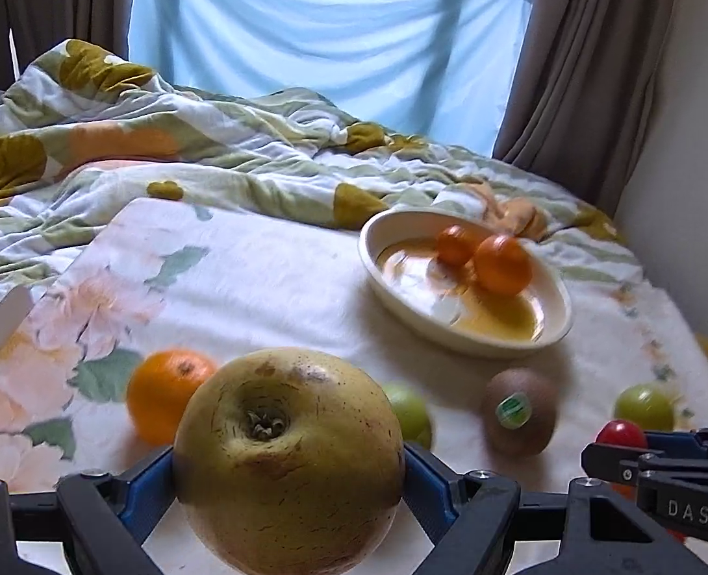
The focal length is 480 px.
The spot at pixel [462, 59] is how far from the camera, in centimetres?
~146.2 centimetres
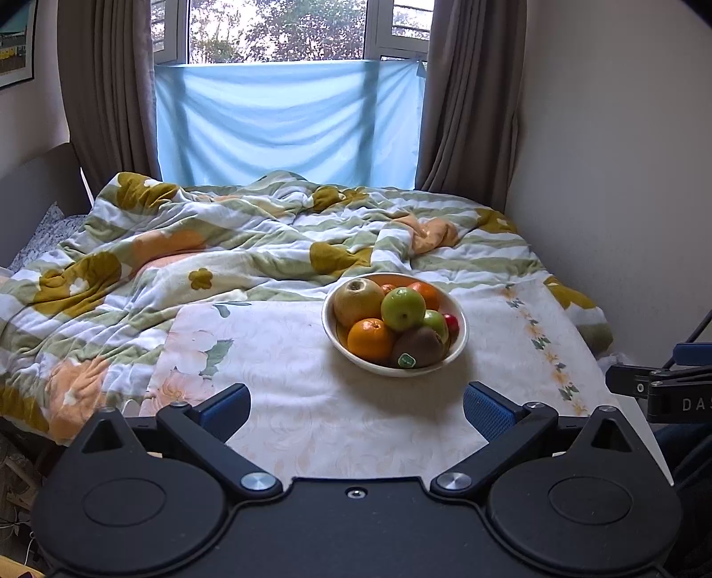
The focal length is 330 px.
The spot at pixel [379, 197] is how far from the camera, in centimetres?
~122.6 centimetres
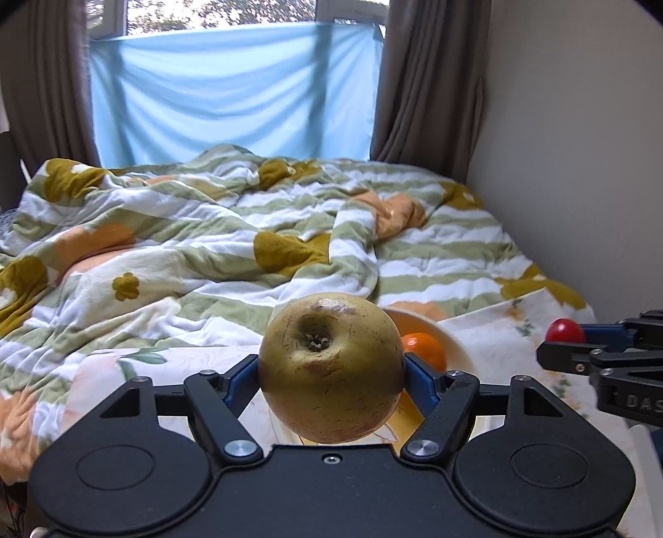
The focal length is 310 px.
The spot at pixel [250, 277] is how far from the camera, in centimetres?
~63.6 centimetres
